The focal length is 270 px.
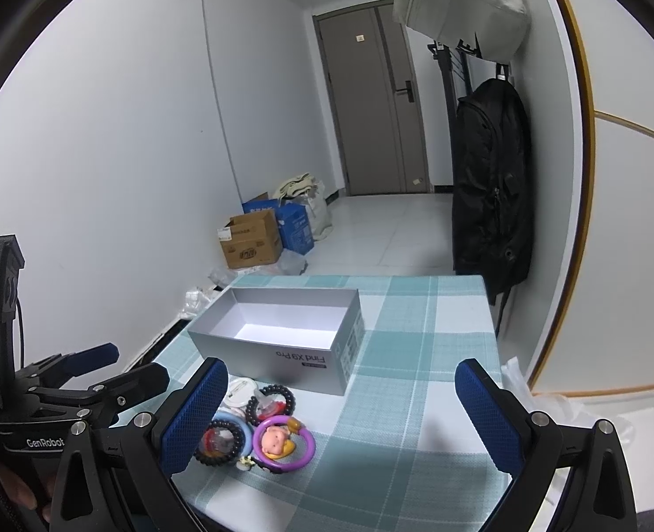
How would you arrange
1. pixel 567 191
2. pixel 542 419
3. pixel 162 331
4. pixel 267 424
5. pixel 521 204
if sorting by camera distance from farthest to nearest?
1. pixel 162 331
2. pixel 521 204
3. pixel 567 191
4. pixel 267 424
5. pixel 542 419

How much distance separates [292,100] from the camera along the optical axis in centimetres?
185.1

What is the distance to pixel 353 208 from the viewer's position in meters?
2.27

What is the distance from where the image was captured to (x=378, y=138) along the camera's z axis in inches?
90.98

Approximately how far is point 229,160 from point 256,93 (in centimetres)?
55.6

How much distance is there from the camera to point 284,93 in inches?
69.01

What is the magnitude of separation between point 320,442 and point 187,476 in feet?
0.44

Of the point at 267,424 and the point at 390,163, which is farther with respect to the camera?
the point at 390,163

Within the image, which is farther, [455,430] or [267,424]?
[267,424]

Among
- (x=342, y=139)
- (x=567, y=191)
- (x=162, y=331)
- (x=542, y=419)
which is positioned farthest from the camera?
(x=342, y=139)

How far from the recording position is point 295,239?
149.5cm

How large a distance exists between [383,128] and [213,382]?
2578 mm

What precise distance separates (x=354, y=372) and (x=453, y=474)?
5.70 inches

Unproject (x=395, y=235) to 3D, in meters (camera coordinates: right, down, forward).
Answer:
(0.416, -0.191, 1.630)

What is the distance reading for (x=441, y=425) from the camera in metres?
0.18

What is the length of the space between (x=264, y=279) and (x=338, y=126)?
2.35 m

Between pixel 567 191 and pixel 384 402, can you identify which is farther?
pixel 567 191

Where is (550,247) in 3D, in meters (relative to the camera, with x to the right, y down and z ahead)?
(0.364, -0.036, 0.333)

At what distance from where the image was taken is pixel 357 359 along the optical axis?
0.28 meters

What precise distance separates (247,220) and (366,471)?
1.30 m

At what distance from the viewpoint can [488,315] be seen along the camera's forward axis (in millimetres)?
285

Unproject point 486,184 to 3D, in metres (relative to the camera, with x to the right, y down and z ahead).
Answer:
(0.276, -0.147, 0.402)

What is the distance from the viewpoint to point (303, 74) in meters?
1.97
